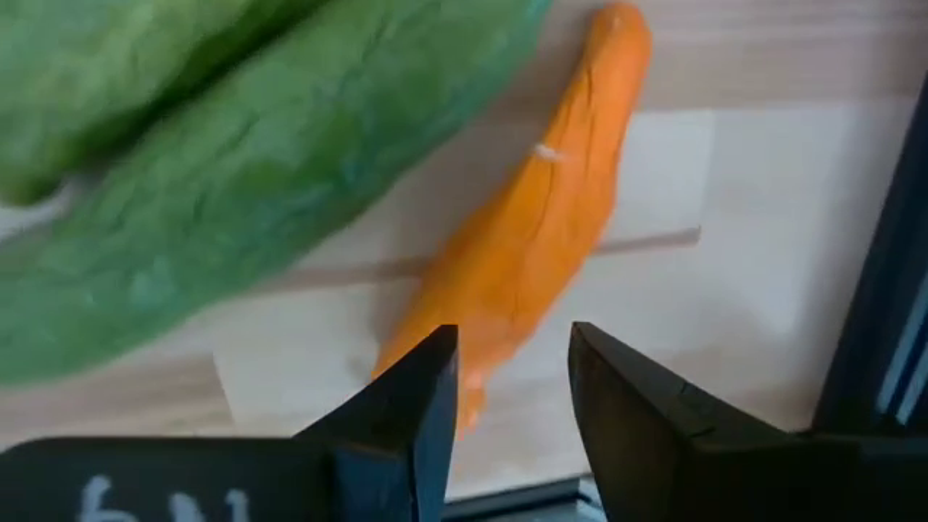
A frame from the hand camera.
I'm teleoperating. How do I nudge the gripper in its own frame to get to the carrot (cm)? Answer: 0.5 cm right, then 1.7 cm up, then 2.1 cm forward
